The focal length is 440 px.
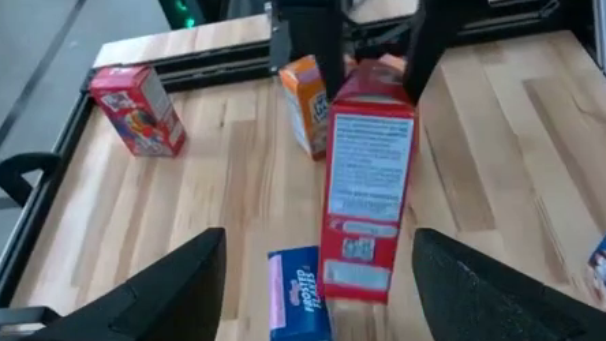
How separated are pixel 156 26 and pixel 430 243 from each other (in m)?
2.90

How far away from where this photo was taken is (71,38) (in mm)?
2803

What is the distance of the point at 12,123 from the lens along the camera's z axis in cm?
230.0

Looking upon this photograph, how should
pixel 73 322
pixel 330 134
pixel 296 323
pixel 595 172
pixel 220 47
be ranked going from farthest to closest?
1. pixel 220 47
2. pixel 595 172
3. pixel 296 323
4. pixel 330 134
5. pixel 73 322

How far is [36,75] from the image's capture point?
8.460 feet

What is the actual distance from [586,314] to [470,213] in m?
0.42

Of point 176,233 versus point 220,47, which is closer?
point 176,233

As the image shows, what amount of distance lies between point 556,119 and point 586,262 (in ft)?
0.63

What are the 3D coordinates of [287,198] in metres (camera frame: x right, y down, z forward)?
(-0.019, 0.033, 0.522)

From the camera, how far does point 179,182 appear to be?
0.57 m

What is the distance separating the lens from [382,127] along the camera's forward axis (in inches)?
8.29

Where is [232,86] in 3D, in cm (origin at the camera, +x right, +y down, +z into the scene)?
(-11.0, -13.0, 68.4)

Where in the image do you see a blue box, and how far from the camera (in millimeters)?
(303,313), 297 millimeters

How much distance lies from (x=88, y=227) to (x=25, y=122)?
215.1 centimetres

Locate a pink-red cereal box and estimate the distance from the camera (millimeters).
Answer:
[367,198], 227 millimeters

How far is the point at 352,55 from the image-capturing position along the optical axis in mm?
648

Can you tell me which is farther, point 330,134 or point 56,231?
point 56,231

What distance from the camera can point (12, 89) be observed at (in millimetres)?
2534

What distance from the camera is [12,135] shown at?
2.23 m
